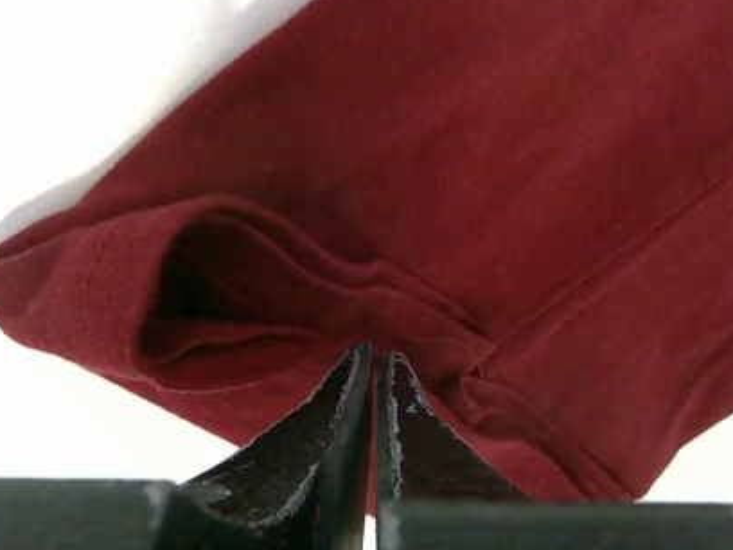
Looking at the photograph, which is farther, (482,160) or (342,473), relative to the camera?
(482,160)

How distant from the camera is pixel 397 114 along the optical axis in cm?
14.5

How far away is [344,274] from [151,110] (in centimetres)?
5.3

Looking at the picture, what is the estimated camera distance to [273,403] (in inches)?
6.67

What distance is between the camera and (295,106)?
0.456 feet

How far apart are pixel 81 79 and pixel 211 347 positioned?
2.24 inches

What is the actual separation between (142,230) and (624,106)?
111 millimetres

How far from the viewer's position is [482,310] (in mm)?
183

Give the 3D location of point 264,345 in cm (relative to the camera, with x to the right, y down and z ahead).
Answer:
(-2.2, 1.6, 15.6)

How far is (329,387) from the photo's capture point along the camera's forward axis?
0.118 meters

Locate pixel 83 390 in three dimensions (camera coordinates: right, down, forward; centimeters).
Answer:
(-6.6, 2.7, 16.6)

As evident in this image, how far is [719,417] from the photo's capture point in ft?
0.840

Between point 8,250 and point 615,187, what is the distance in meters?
0.138

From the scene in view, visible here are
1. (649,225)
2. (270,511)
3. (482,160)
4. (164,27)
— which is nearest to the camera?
(270,511)

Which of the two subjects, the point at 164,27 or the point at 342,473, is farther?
the point at 164,27

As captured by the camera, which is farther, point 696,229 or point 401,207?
point 696,229

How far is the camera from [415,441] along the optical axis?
9.3 centimetres

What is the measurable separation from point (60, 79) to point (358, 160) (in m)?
0.058

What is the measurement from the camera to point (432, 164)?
0.155 metres

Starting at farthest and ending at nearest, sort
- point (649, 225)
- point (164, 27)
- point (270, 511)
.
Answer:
point (649, 225) → point (164, 27) → point (270, 511)

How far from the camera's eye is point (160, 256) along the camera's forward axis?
12.3cm

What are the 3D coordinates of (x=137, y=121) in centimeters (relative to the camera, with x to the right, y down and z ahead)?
(-4.3, -2.9, 13.5)

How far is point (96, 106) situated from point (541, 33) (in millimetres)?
89
